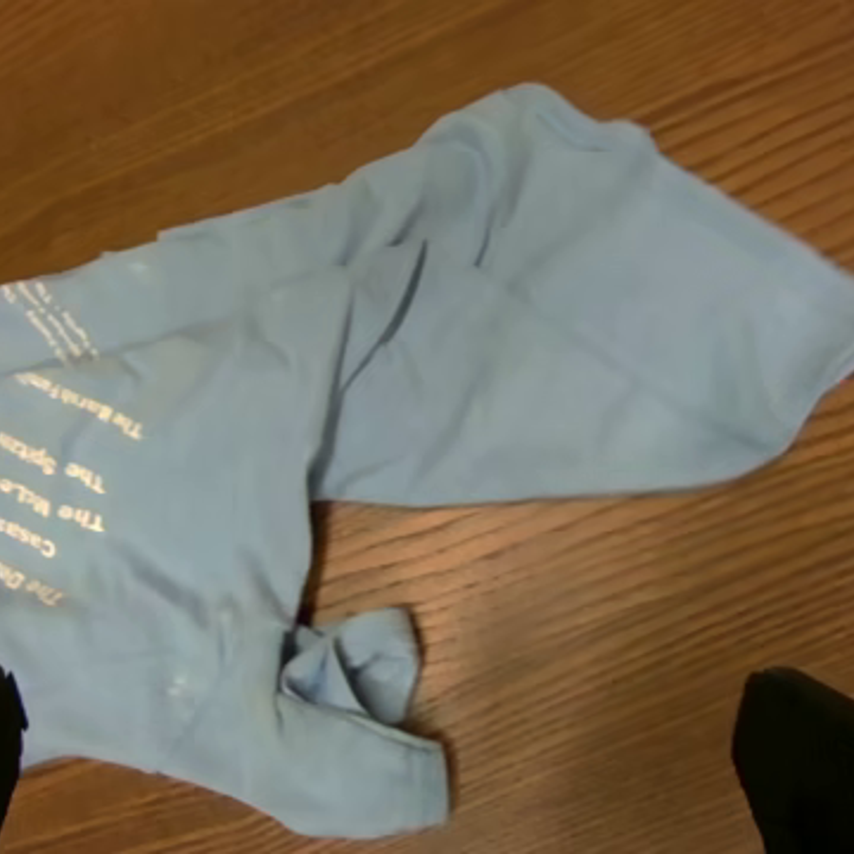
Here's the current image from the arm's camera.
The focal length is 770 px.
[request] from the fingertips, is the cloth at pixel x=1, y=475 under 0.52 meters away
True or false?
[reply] true
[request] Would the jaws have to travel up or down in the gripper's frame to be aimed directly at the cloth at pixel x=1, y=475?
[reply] down
